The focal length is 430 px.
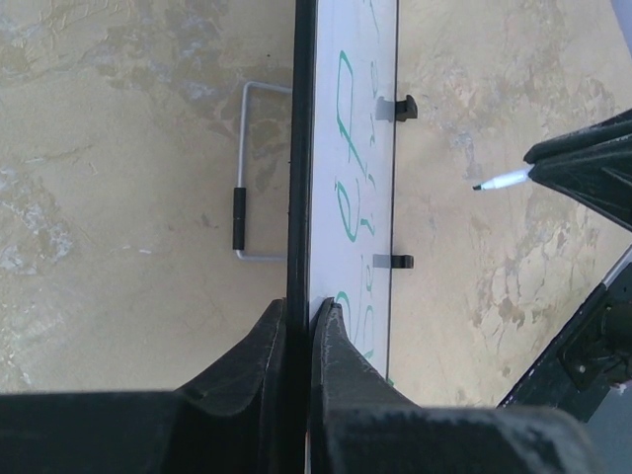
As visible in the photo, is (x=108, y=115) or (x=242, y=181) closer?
(x=108, y=115)

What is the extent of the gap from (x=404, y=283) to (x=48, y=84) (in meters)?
0.351

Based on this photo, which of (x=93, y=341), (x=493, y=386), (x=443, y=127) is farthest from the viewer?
(x=493, y=386)

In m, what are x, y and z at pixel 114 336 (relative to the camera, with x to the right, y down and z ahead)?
(-0.156, 0.077, 0.329)

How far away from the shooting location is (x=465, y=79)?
469mm

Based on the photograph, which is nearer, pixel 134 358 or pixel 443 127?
pixel 134 358

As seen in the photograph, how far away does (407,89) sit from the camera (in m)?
0.437

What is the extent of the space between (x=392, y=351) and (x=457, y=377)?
96 millimetres

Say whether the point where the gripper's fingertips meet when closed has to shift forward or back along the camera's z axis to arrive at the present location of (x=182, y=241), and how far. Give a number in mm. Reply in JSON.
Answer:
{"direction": "forward", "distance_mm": 201}

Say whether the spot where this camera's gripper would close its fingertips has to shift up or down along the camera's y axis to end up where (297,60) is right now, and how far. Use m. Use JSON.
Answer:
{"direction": "up", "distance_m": 0.076}

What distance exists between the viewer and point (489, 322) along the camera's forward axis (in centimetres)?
48.5

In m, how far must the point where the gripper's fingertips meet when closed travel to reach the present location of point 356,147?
0.081

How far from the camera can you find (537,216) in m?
0.517

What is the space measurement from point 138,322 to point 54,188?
0.386 feet

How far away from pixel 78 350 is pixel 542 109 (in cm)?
55.8

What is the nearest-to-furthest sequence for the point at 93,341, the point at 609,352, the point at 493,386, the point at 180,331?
the point at 93,341
the point at 180,331
the point at 493,386
the point at 609,352

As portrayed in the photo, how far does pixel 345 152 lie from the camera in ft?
0.544

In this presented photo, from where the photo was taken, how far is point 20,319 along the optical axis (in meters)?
0.305

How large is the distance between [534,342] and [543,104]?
0.297m

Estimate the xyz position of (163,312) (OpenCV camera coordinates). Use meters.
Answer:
(-0.123, 0.061, 0.344)

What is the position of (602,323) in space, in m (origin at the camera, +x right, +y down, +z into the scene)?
(0.377, 0.113, 0.541)

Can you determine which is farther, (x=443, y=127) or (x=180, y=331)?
(x=443, y=127)

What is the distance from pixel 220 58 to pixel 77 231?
0.595ft

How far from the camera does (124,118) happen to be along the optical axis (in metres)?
0.332

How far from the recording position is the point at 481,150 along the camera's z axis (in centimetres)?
47.9

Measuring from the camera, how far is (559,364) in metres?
0.526

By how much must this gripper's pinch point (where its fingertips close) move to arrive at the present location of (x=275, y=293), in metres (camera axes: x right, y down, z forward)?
(-0.032, 0.025, 0.233)
